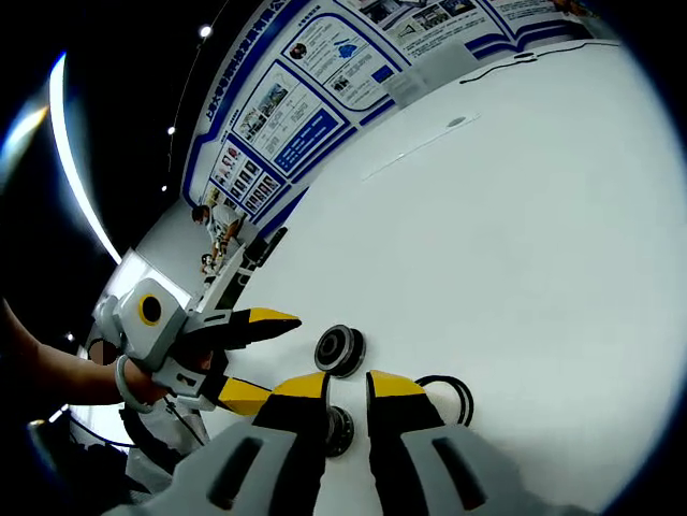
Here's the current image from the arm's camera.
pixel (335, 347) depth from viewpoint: 6.5 inches
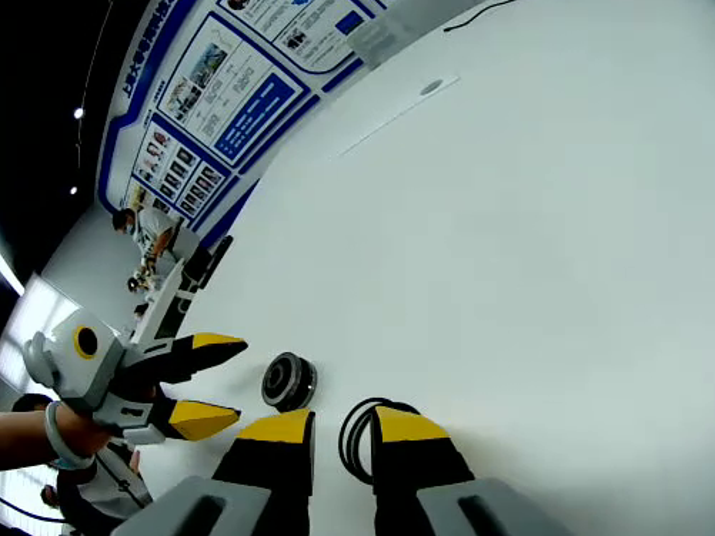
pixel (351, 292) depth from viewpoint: 9.0 inches
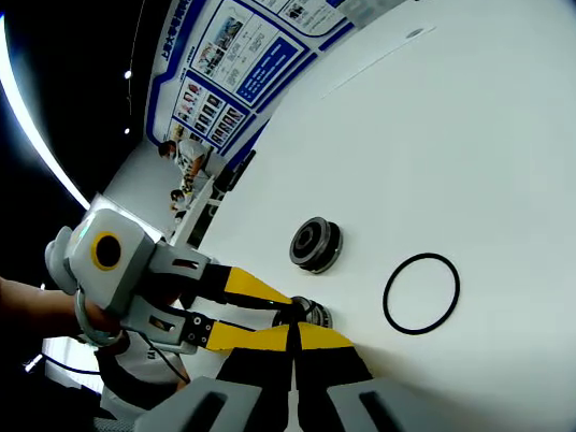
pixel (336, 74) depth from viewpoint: 19.3 inches
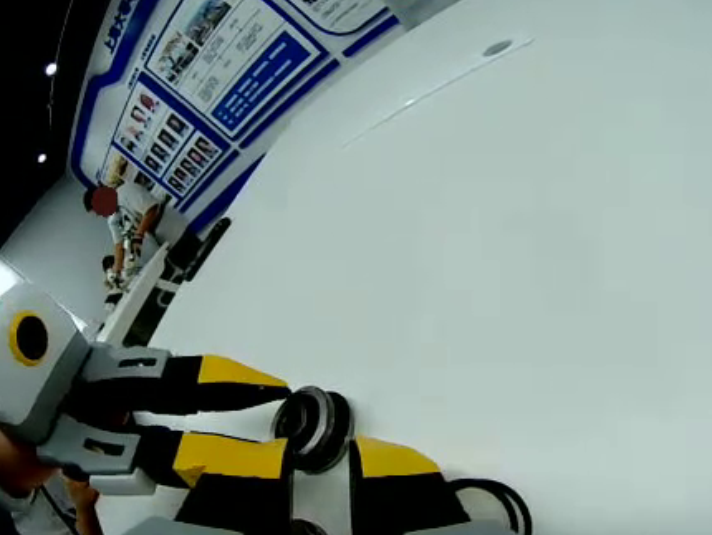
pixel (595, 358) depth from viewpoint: 3.9 inches
